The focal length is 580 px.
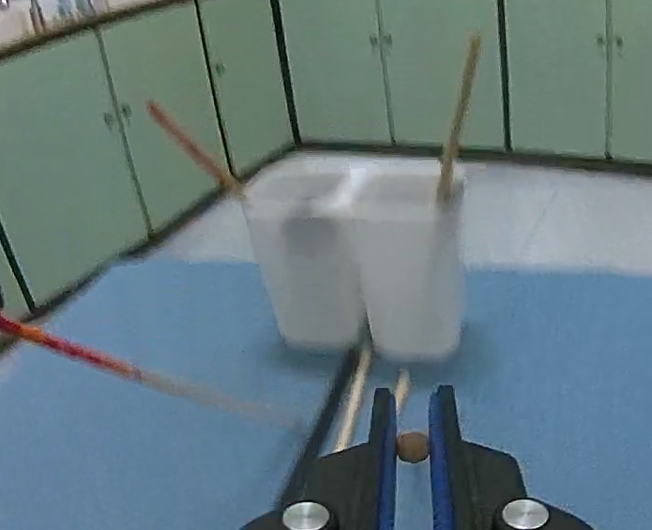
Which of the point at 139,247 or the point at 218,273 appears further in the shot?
the point at 139,247

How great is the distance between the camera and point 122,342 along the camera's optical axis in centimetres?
49.1

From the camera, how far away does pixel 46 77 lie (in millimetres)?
1418

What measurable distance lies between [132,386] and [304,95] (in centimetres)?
204.5

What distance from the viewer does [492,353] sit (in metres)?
0.40

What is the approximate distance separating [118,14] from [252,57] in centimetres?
66.7

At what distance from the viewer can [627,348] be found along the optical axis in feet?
1.21

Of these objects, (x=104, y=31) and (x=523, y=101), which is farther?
(x=523, y=101)

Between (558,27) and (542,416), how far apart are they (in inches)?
65.80

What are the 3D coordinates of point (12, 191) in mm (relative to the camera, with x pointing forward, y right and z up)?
(1408, -868, 193)

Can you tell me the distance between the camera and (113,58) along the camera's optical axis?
5.207 feet

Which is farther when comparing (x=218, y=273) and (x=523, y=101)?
(x=523, y=101)

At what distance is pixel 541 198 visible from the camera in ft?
5.58

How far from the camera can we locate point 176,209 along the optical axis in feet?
6.29

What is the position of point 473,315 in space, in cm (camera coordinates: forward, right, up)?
(43.9, 11.4, -4.0)

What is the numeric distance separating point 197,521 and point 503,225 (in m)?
1.44

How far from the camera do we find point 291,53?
2249 mm

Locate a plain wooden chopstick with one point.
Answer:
[412, 448]
